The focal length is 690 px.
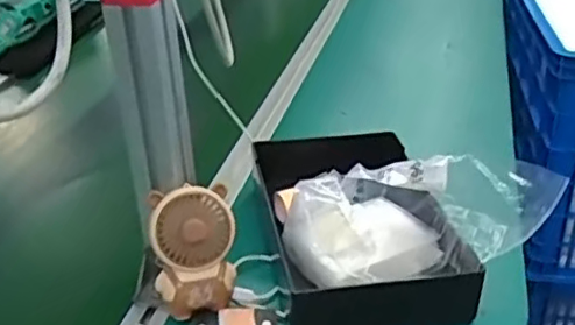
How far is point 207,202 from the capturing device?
0.571m

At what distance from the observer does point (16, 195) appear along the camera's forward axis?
0.741 meters

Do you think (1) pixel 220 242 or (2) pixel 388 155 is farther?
(2) pixel 388 155

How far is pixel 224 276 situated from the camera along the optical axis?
0.571 m

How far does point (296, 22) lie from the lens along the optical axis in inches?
81.37

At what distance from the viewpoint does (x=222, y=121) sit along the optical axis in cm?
74.5

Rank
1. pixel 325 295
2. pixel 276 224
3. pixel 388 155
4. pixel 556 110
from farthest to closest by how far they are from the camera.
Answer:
pixel 556 110 → pixel 388 155 → pixel 276 224 → pixel 325 295

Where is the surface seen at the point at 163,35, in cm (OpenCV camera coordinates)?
(-9.4, -9.6, 53.4)

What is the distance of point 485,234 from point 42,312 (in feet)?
1.535

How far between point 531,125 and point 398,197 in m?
0.542

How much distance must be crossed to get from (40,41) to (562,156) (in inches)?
33.32

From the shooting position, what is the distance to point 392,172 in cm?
61.8

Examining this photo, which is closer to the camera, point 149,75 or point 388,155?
point 149,75

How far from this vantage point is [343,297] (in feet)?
1.733

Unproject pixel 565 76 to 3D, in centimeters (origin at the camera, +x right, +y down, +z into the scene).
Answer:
(38.8, -12.1, 95.4)

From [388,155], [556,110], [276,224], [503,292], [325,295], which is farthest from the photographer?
[556,110]

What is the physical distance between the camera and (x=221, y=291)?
56.2 centimetres

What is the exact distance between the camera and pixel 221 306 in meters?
0.569

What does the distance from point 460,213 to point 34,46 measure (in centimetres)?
81.6

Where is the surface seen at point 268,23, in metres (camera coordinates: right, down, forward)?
(-0.056, -0.409, 2.059)

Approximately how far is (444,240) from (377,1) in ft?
4.381

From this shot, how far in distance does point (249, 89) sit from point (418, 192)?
143.1 centimetres

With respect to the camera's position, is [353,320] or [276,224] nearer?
[353,320]
